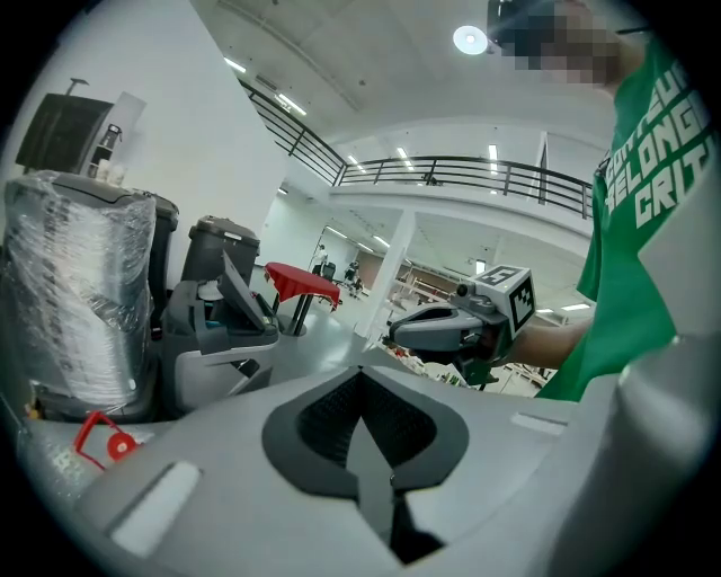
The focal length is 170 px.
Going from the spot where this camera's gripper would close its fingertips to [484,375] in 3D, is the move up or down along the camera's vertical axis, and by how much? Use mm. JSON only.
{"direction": "down", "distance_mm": 68}

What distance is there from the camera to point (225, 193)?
1389 mm

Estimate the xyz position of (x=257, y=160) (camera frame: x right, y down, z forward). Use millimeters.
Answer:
(-1147, -1346, 1475)

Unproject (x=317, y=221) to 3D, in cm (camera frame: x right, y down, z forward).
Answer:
(-129.9, -178.8, 476.0)

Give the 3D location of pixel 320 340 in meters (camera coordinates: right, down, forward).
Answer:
(-0.555, 0.788, 2.210)

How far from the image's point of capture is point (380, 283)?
2.61 meters

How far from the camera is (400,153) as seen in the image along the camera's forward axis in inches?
184.81

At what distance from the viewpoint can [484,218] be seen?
1.80 metres

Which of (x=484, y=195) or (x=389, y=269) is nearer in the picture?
(x=484, y=195)

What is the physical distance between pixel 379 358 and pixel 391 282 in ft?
3.78

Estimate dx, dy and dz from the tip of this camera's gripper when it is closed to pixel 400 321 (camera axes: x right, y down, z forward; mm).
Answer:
(35, -10, 75)

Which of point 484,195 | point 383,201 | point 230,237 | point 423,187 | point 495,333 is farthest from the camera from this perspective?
point 383,201

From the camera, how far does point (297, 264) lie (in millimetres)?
4834

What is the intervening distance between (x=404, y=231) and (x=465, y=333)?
2.51 metres

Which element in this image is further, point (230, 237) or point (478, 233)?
point (478, 233)

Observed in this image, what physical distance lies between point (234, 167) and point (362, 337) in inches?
113.46

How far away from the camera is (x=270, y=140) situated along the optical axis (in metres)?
1.47

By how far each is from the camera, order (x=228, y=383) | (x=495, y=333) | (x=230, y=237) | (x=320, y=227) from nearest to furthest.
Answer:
1. (x=495, y=333)
2. (x=228, y=383)
3. (x=230, y=237)
4. (x=320, y=227)

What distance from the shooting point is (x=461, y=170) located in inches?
98.76

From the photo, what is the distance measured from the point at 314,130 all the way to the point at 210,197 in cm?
523.4

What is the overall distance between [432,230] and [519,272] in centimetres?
362.1

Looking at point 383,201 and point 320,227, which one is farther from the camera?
point 320,227

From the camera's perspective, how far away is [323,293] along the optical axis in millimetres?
1787

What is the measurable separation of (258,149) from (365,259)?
5.36 m

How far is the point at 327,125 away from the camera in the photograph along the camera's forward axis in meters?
4.12

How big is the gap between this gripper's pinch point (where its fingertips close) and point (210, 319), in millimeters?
824

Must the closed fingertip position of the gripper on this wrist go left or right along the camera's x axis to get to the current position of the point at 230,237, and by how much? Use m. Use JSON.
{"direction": "left", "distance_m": 0.938}
